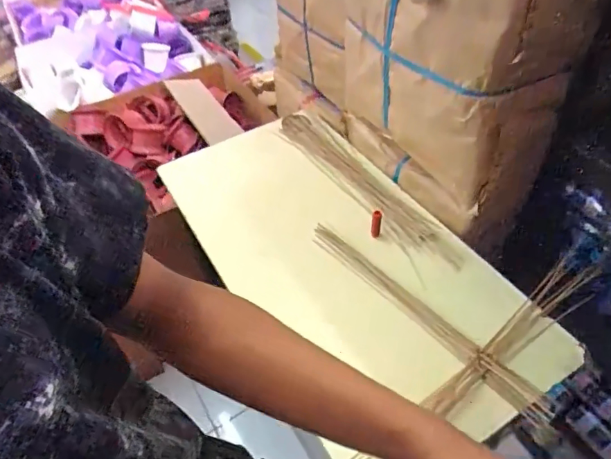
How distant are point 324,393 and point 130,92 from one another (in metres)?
1.542

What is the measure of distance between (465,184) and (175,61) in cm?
136.1

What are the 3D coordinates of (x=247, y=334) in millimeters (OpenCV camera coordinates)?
(-45, 82, 358)

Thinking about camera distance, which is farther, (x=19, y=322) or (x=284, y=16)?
(x=284, y=16)

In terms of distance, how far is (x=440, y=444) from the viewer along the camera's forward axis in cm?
29.2

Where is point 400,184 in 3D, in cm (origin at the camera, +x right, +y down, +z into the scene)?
(19.4, -9.2, 93.2)

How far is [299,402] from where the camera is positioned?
1.120 ft

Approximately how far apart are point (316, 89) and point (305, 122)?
0.507 feet

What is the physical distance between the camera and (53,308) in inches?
9.31

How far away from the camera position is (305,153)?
3.415 ft

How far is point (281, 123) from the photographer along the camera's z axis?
1.103m

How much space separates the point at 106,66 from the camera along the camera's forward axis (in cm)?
172.1

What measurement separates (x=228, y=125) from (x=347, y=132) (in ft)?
1.559

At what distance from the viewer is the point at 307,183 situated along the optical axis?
978 mm

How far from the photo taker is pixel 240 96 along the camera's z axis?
1562mm

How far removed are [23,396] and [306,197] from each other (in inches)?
30.37

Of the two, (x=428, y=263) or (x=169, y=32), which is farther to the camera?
(x=169, y=32)

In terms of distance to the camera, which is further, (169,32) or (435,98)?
(169,32)

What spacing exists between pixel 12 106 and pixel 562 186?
832mm

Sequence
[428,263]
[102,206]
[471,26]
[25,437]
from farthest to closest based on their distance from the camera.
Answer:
[428,263], [471,26], [102,206], [25,437]

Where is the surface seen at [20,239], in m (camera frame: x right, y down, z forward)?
(-0.143, 0.005, 0.230)

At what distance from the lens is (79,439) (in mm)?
224

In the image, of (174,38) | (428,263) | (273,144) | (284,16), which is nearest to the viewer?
(428,263)
